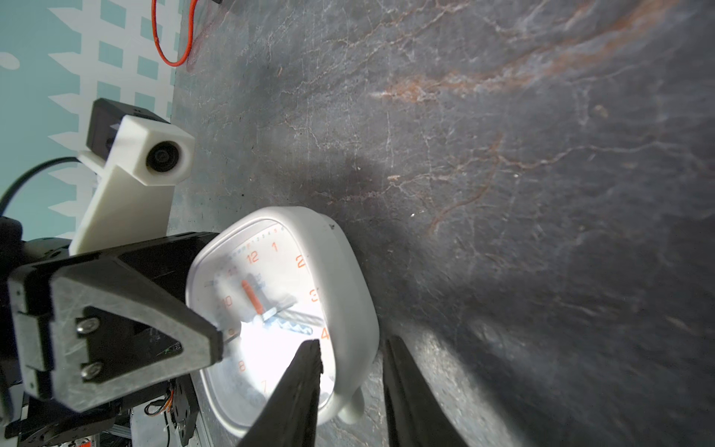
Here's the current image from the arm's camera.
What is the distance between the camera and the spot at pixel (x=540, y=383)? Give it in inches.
about 3.4 in

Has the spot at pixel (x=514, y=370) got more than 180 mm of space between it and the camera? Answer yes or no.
no

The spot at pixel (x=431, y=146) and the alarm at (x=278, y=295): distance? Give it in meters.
about 0.102 m

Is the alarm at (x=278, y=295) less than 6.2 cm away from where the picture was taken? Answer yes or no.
no

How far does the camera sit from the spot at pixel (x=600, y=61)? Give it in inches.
about 3.0 in

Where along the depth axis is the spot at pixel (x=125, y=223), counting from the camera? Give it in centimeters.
about 15.4 cm

